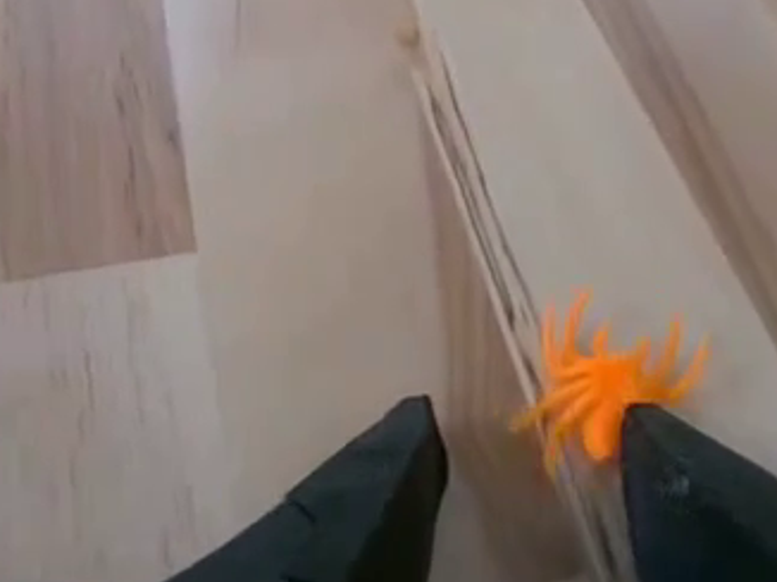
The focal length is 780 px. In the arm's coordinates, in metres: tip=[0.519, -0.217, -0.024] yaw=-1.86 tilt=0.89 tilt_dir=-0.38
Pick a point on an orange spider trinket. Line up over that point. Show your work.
Orange spider trinket: pixel (604, 380)
Where the gripper would land: (536, 444)
Gap right in the picture ≈ 0.005 m
Gap up in the picture ≈ 0.003 m
Picture right, in the arm's axes = (cos(yaw), sin(yaw)) = (cos(-1.86), sin(-1.86)) = (-0.285, -0.958)
Picture up, in the arm's axes = (-sin(yaw), cos(yaw)) = (0.958, -0.285)
Move = gap right × picture right + gap up × picture up = 0.005 × (-0.285, -0.958) + 0.003 × (0.958, -0.285) = (0.001, -0.006) m
Goal = tip + move = (0.519, -0.217) + (0.001, -0.006) = (0.520, -0.223) m
Distance to move = √(0.001² + (-0.006)²) = 0.006 m
Lined up already (within 0.02 m)? 0.006 < 0.02, so yes
